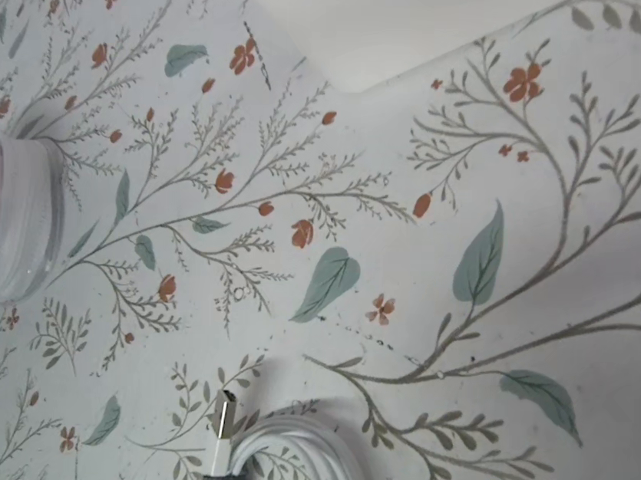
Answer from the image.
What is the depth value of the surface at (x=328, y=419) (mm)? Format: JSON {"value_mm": 181}
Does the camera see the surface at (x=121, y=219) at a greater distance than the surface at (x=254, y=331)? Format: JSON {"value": true}
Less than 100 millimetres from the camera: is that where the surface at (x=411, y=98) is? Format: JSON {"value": false}
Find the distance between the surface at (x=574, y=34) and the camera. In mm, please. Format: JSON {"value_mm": 173}
